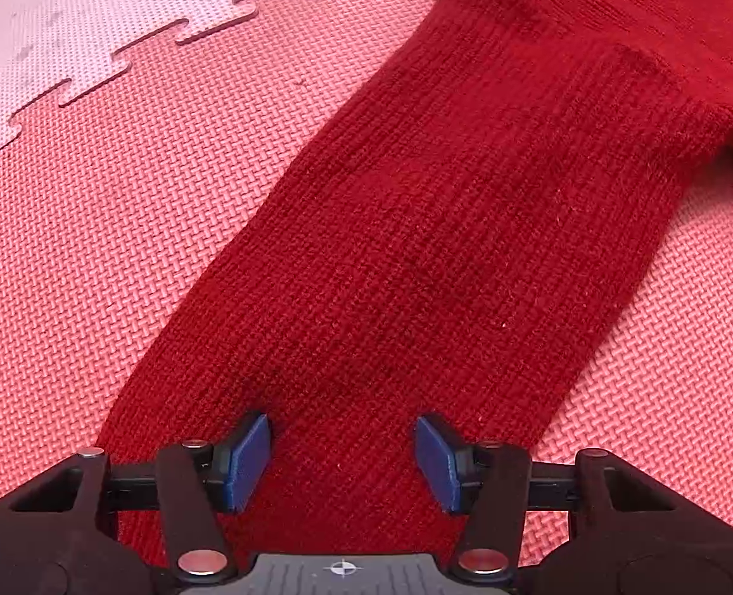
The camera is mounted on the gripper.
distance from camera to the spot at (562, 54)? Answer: The camera is 180 millimeters from the spot at (562, 54).
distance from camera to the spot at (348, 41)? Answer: The camera is 206 millimeters from the spot at (348, 41).
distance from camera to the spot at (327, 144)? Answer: The camera is 165 millimeters from the spot at (327, 144).
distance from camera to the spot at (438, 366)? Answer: The camera is 138 millimeters from the spot at (438, 366).
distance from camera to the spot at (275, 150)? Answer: The camera is 190 millimeters from the spot at (275, 150).
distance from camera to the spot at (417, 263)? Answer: The camera is 152 millimeters from the spot at (417, 263).
